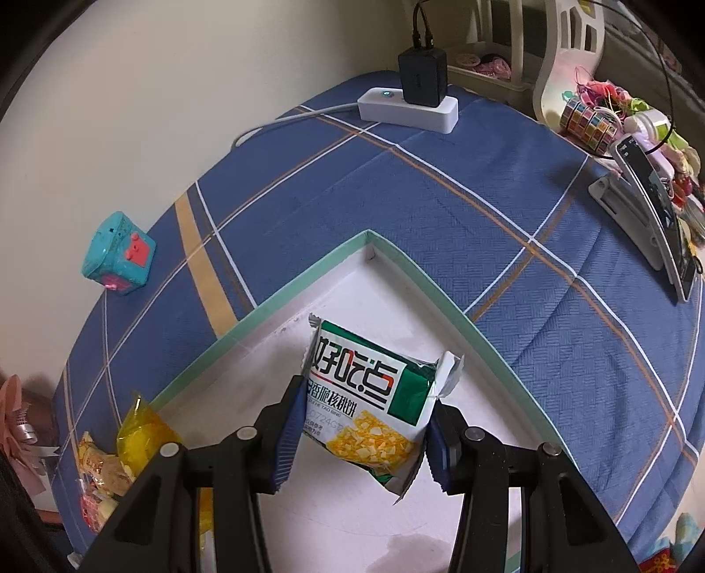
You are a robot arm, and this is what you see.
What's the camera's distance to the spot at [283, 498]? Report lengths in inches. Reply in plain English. The spot at [283, 498] sits about 5.5 inches away.
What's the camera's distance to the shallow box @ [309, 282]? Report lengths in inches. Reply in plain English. The shallow box @ [309, 282] sits about 7.2 inches away.
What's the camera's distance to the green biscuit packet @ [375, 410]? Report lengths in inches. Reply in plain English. The green biscuit packet @ [375, 410] sits about 3.7 inches away.
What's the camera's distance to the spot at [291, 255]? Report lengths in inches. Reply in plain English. The spot at [291, 255] sits about 8.1 inches away.
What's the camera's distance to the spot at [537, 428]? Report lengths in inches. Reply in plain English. The spot at [537, 428] sits about 4.5 inches away.
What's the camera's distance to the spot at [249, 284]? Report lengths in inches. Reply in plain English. The spot at [249, 284] sits about 8.2 inches away.
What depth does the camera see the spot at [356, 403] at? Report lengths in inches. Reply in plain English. It's roughly 3.9 inches from the lens.
